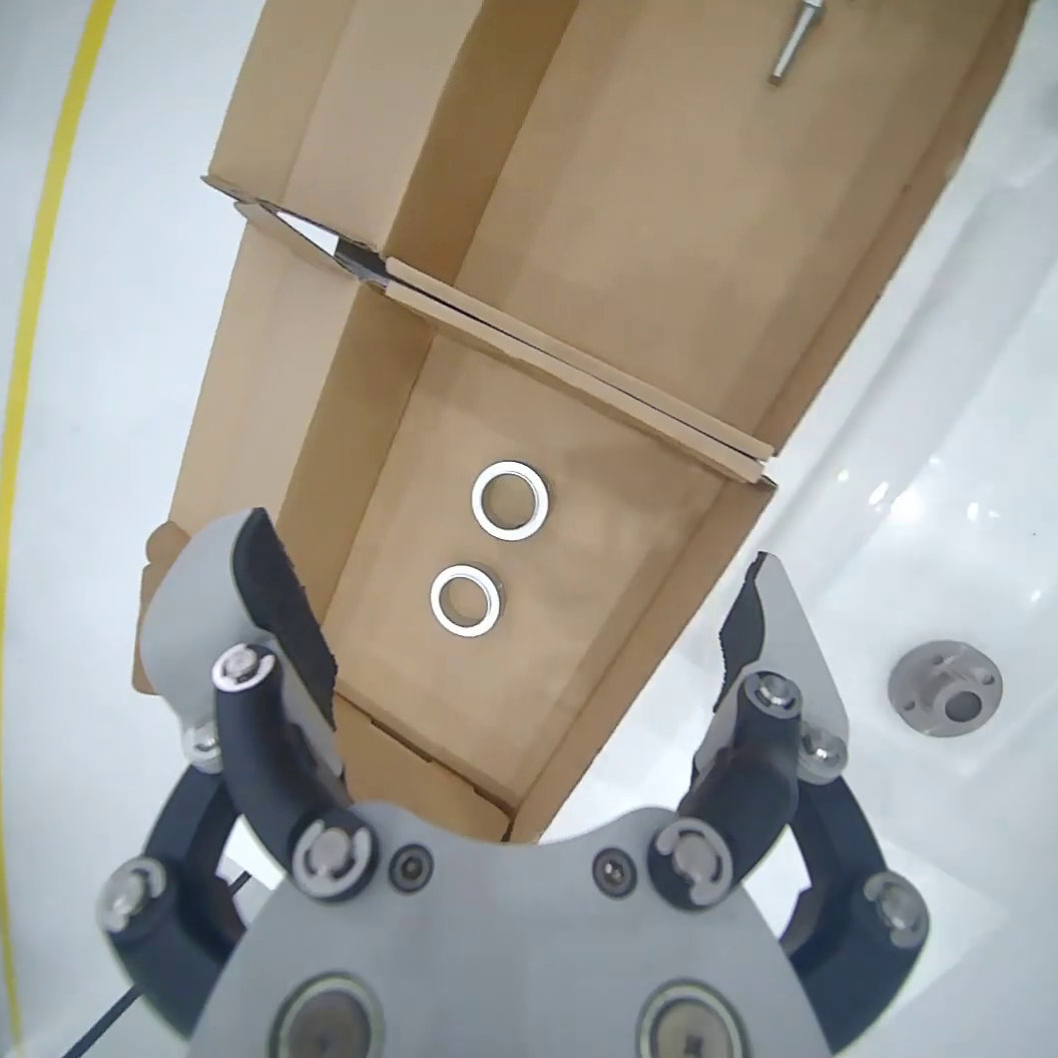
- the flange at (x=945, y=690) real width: 5.1 cm
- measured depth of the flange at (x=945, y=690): 24.2 cm
